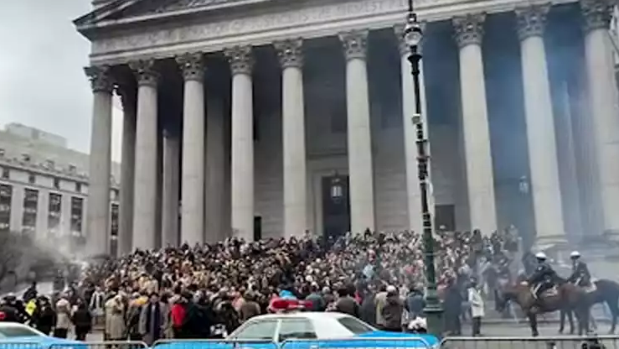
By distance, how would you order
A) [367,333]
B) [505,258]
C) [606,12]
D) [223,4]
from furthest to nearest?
[223,4], [606,12], [505,258], [367,333]

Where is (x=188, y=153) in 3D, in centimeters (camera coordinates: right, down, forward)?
(-533, -95, 3047)

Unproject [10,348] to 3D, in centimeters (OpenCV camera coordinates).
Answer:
(-478, 279, 1149)

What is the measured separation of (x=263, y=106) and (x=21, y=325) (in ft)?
77.2

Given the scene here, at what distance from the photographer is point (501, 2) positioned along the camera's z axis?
85.4 feet

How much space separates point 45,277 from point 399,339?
151ft

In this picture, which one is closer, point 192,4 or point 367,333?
point 367,333

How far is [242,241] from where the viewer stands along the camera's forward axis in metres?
25.3

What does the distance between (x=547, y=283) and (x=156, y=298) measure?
840 centimetres

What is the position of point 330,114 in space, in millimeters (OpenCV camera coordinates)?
(1123, -3163, 34868)

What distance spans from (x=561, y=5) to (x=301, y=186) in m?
13.1

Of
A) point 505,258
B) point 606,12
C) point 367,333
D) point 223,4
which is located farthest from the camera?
point 223,4

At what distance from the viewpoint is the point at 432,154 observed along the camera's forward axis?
3284 cm

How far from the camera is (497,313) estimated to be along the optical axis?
17778mm

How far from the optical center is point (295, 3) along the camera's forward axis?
95.7ft

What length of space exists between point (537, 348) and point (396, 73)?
82.1ft

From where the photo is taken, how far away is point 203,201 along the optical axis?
31425 mm

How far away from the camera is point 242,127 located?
29.9 m

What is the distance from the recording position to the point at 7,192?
76.5 metres

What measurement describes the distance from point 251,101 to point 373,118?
6570 millimetres

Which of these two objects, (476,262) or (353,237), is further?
(353,237)

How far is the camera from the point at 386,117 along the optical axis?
33.6 meters
